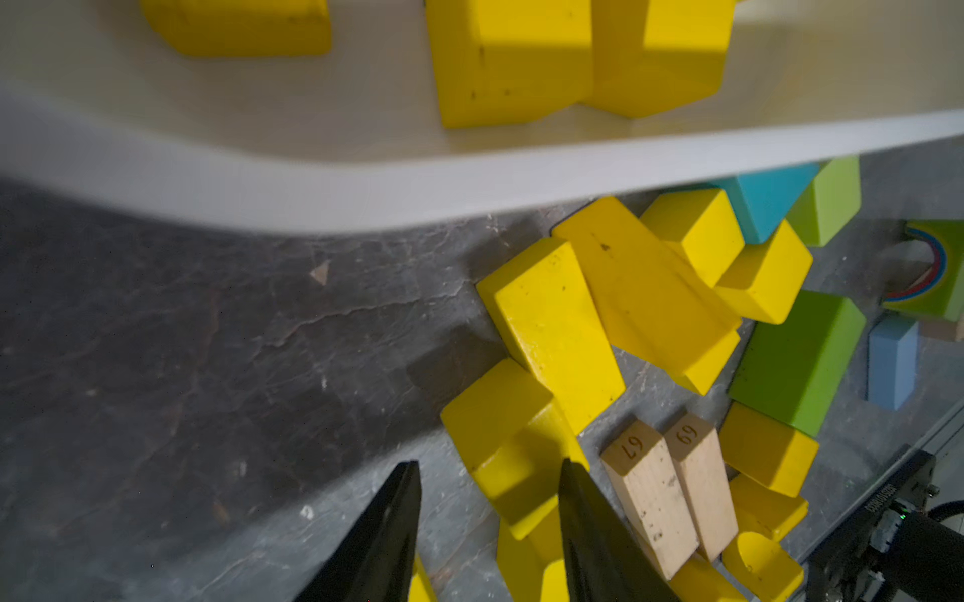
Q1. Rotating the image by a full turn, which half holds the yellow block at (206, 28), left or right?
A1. Left.

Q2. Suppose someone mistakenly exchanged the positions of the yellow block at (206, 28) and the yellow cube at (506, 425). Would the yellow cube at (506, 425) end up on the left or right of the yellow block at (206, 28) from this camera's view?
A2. Left.

